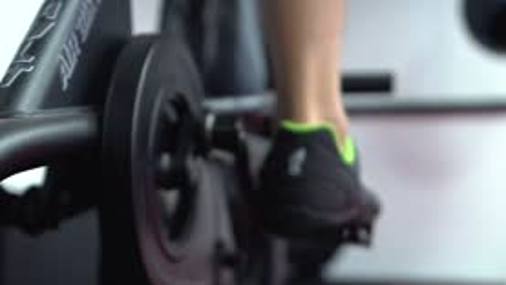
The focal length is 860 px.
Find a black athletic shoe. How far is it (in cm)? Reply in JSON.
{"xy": [315, 187], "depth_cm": 98.1}
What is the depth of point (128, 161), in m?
0.848
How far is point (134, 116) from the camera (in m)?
0.852
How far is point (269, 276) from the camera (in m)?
1.485
